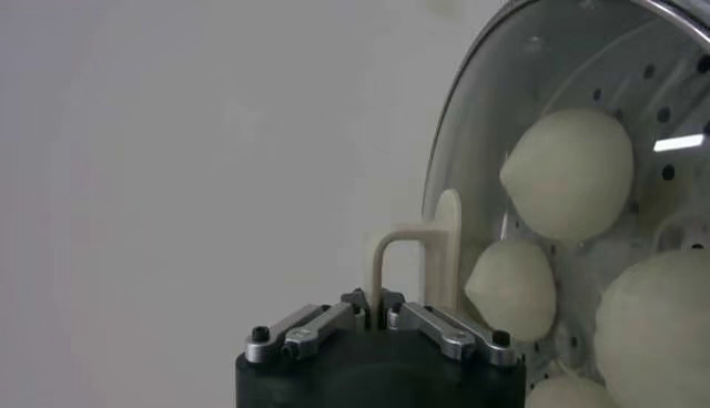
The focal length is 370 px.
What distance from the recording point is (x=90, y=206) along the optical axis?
0.519 meters

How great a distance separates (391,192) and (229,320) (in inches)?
12.19

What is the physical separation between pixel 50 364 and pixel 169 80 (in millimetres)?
451

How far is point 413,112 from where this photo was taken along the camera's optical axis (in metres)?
0.516

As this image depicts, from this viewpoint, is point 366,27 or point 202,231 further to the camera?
point 202,231

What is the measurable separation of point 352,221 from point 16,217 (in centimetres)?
47.8

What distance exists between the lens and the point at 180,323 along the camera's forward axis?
545mm

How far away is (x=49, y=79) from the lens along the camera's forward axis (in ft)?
1.626

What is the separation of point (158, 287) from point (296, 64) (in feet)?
1.261

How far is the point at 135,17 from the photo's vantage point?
487mm

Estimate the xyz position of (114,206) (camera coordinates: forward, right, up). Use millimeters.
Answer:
(521, -348, -2)

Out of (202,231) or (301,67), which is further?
(202,231)

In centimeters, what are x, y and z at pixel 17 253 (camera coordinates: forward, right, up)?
(51.8, -48.6, -6.8)

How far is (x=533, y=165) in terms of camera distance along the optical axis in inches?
9.27

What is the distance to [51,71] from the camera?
0.495 metres

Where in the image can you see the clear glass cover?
(533, 65)

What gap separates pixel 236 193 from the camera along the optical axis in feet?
1.784
